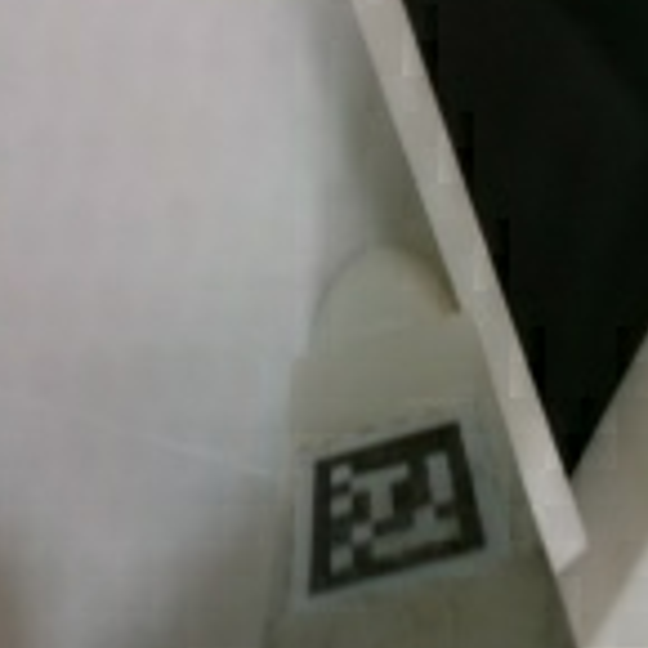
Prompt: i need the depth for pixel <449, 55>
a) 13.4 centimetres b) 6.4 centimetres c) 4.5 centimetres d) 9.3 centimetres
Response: a

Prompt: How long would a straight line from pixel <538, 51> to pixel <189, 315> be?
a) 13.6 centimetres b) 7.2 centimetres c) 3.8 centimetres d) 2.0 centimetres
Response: b

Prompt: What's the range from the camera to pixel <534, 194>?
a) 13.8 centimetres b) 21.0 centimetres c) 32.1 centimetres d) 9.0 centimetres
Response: a

